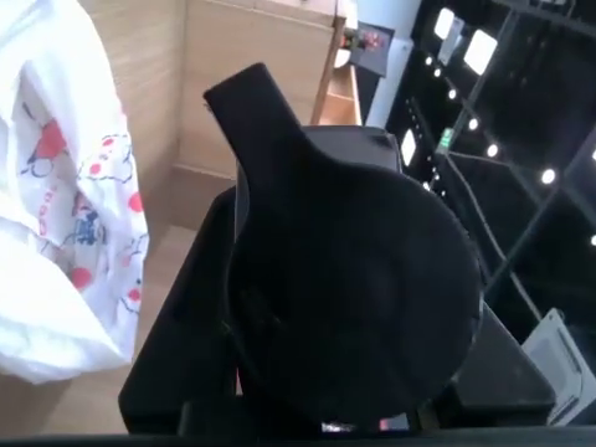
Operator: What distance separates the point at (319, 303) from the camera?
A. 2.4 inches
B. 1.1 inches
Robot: A
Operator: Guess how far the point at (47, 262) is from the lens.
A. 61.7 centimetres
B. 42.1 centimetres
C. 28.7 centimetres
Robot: C
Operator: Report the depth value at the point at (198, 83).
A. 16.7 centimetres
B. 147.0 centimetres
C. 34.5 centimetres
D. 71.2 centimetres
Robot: D
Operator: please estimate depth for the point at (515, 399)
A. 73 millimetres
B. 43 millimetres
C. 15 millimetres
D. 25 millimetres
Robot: A
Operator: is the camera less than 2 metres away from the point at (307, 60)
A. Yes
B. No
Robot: A
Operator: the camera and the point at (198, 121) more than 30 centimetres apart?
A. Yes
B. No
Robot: A
